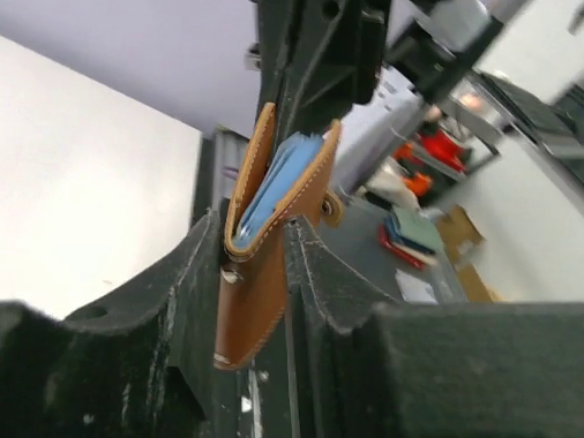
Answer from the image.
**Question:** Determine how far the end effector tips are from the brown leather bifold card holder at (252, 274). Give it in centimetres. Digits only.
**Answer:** 1.6

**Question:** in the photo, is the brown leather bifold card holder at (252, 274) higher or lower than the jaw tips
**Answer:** lower

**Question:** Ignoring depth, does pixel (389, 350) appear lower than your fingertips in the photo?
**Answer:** yes

